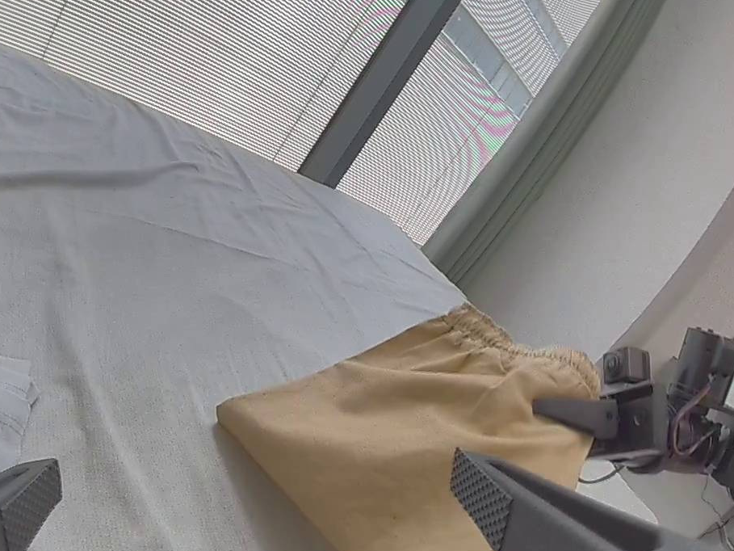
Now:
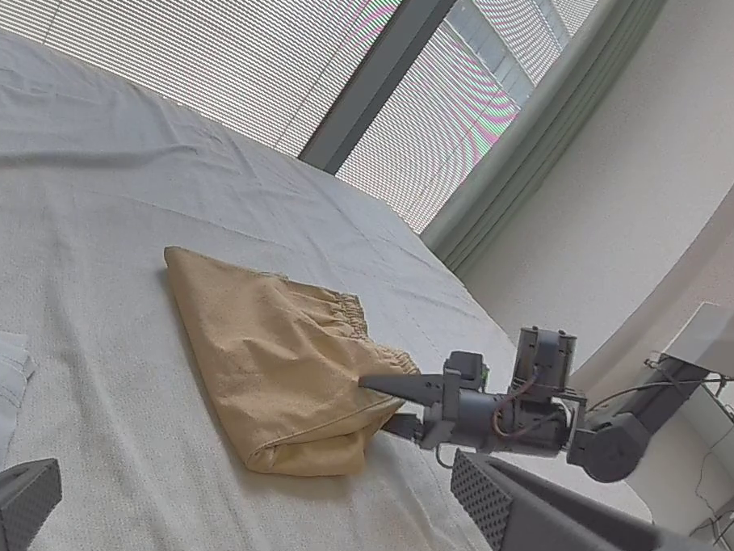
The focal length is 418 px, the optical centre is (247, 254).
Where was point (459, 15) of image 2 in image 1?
[455, 26]
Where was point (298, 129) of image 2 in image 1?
[298, 143]
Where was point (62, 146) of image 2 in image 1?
[62, 165]
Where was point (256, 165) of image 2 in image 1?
[257, 180]
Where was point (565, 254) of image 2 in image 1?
[566, 261]
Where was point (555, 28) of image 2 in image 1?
[551, 37]
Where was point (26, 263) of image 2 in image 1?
[27, 286]
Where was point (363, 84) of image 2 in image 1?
[362, 96]
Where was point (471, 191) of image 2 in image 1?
[471, 201]
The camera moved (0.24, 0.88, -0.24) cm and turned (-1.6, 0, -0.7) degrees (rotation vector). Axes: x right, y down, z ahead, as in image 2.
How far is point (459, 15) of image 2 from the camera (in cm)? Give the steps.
In image 1: (455, 26)
Lens distortion: too large to triangulate
Estimated depth ≈ 134.3 cm
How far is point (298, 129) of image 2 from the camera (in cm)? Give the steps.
In image 1: (298, 143)
Lens distortion: small
Corrected for the turn = (298, 143) rotated by (1.6, 0, 0.7) degrees = (300, 131)
Parallax in x = 300 − 298 = 2 px, too small to triangulate
Estimated depth ≈ 153.1 cm
